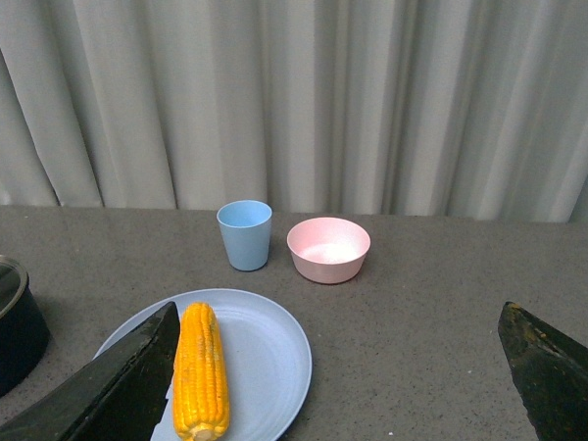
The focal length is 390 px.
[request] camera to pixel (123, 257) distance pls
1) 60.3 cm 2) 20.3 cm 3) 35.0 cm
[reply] 1
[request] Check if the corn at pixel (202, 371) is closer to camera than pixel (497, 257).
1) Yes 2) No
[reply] 1
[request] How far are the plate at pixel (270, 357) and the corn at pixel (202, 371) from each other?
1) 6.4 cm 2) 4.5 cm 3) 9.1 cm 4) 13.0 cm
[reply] 3
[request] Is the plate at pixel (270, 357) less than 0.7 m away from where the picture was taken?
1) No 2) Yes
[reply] 2
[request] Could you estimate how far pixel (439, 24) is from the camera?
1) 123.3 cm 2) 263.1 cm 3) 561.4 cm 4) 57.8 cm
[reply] 4
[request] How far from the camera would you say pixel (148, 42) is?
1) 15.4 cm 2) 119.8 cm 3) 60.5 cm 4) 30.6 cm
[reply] 3
